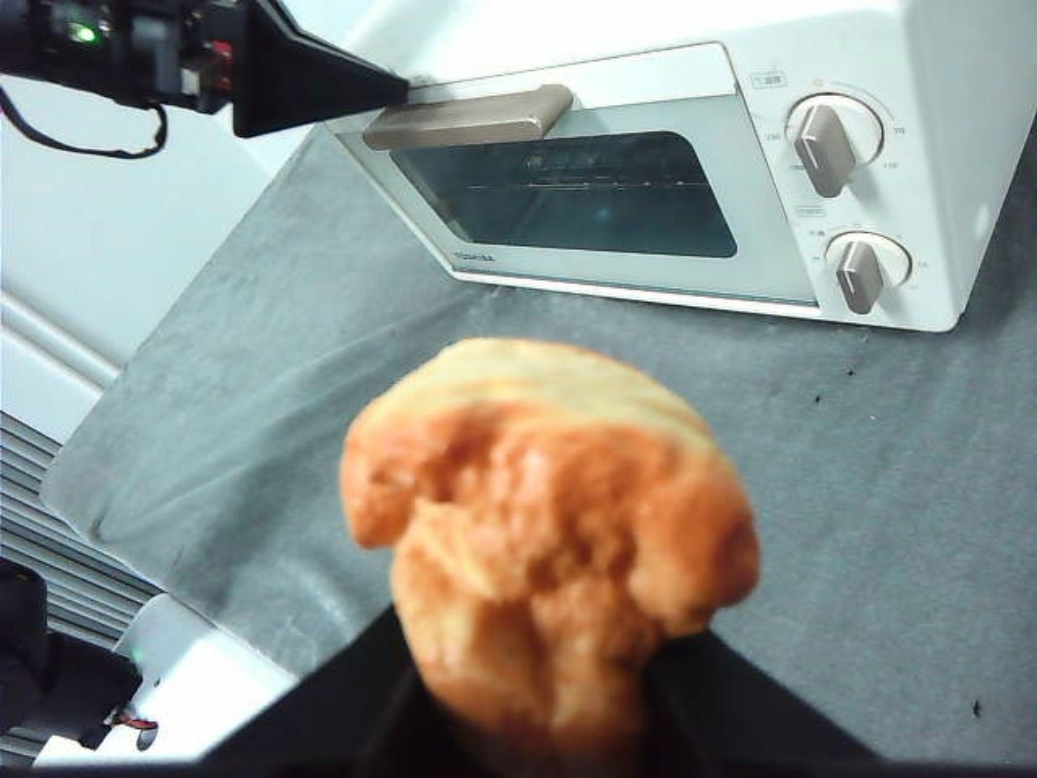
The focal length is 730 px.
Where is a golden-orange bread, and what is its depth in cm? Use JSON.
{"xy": [559, 506], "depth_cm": 7.4}
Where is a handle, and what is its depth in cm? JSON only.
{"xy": [524, 114], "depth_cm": 32.9}
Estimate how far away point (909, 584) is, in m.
0.321
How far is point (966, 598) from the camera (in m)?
0.308
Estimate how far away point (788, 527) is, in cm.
36.1
